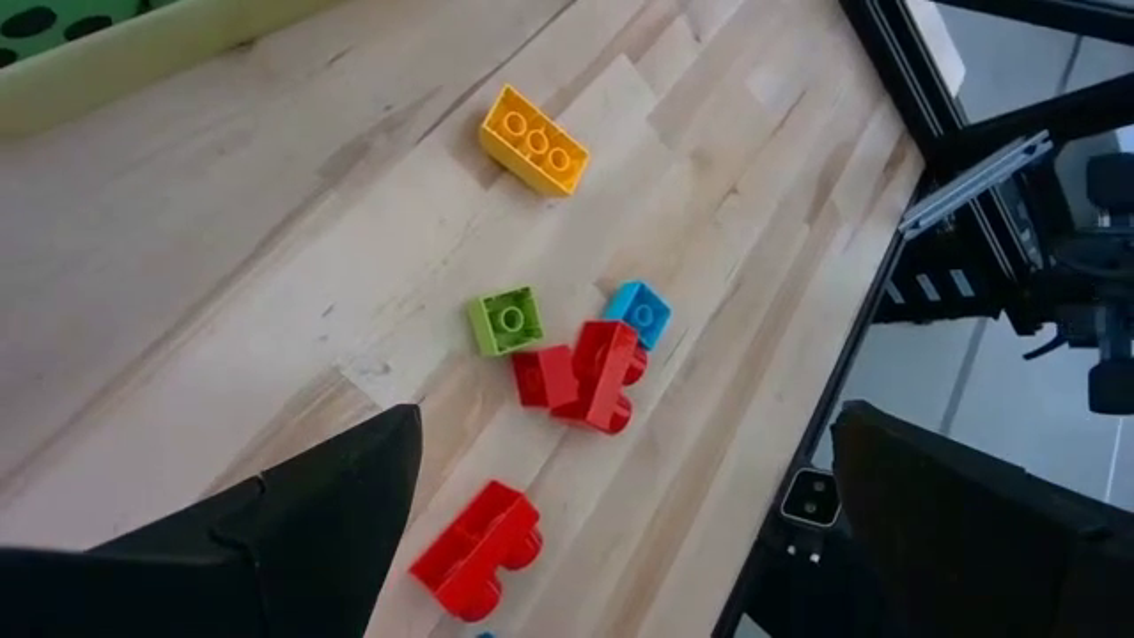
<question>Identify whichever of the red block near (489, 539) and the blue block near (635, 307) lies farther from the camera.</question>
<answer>blue block</answer>
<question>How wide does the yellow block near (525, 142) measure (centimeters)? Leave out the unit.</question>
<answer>3.7</answer>
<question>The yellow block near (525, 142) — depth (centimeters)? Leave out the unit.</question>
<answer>31.9</answer>
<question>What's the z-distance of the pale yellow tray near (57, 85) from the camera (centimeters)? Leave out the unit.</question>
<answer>20.9</answer>
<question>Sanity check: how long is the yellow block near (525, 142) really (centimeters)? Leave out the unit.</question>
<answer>6.4</answer>
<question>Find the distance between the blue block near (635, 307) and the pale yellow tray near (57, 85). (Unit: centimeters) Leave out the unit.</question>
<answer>28.2</answer>
